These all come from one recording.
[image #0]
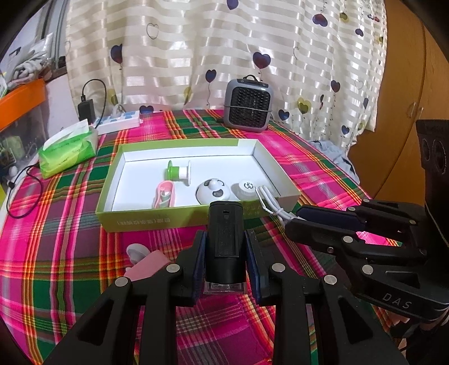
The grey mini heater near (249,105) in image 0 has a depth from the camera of 375 mm.
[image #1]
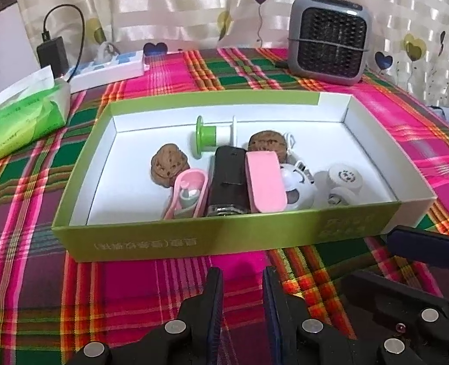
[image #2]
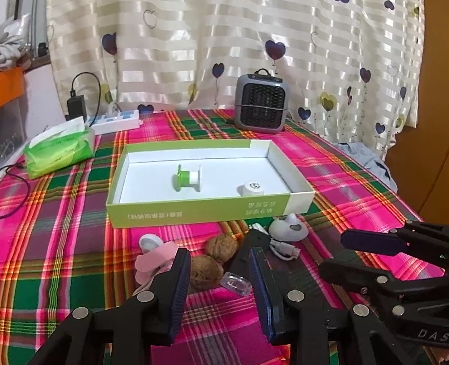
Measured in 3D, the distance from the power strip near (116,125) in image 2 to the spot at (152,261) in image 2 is 383 mm.
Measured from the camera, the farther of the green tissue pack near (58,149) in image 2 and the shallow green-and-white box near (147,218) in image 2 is the green tissue pack.
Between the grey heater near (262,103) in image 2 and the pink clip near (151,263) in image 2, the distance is 399 mm.
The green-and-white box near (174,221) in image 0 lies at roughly 173 mm from the camera.
